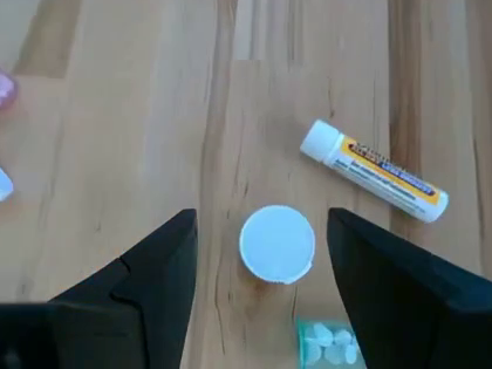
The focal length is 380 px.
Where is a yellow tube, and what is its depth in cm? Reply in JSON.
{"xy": [378, 170], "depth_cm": 17.8}
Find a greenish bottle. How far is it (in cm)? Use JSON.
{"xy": [329, 343], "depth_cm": 17.4}
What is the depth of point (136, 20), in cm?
21.8
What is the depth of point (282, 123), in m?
0.201
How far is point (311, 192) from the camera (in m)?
0.192
